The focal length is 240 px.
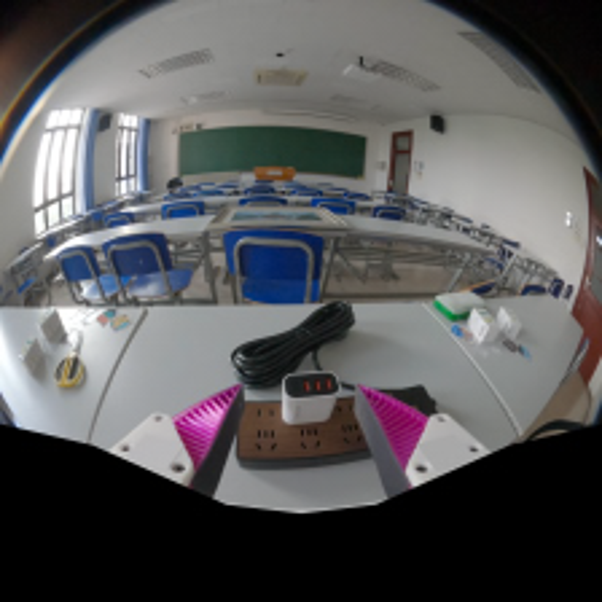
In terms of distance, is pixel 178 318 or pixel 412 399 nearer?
pixel 412 399

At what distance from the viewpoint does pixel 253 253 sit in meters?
0.860

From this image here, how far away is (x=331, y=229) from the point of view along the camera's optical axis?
0.988 m

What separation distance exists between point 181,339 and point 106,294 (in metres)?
1.165

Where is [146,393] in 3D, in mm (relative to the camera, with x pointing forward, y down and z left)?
(245, 126, 208)

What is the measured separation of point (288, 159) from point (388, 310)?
21.961ft

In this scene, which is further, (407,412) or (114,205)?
(114,205)

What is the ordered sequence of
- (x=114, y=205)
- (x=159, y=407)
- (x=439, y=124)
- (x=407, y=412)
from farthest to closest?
(x=439, y=124), (x=114, y=205), (x=159, y=407), (x=407, y=412)

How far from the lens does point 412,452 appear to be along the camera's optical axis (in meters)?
0.073

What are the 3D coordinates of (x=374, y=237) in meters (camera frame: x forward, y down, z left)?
(1.053, -0.295, -0.348)

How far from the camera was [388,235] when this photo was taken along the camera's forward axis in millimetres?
1057

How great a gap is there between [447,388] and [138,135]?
7579 mm

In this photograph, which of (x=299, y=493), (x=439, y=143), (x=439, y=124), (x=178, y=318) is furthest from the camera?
(x=439, y=143)

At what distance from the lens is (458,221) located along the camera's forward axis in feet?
8.369

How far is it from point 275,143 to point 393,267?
203.98 inches

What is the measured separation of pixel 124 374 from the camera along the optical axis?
0.261 meters

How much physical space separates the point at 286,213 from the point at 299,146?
594.0 centimetres

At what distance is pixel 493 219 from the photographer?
2.714 meters

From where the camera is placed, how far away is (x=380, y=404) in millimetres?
121

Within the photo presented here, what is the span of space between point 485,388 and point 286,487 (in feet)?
1.115

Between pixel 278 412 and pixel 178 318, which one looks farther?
pixel 178 318

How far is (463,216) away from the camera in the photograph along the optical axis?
3.421 metres

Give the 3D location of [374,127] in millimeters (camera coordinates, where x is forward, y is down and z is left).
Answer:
(5582, -5385, -2293)
